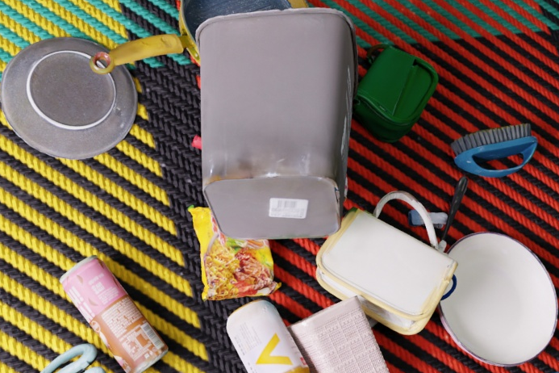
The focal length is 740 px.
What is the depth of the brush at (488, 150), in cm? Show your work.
Edge pixels: (454, 158), (537, 145)
Real size across the line of sight ≈ 12.6 cm
Apparent size = √((537 - 454)² + (158 - 145)²) = 84 px
Distance from the camera = focal length × real size / apparent size = 740 × 12.6 / 84 = 111.0 cm
